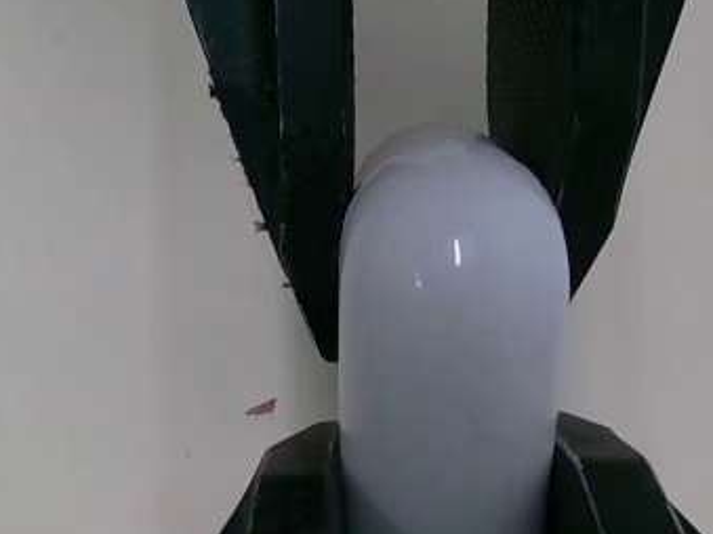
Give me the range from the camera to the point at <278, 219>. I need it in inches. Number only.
3.4
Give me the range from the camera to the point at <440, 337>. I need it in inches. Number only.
2.8
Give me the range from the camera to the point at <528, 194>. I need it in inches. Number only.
3.0
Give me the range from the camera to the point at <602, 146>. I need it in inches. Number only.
3.4
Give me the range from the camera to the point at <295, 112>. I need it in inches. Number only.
3.3
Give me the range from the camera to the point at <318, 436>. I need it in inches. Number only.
3.3
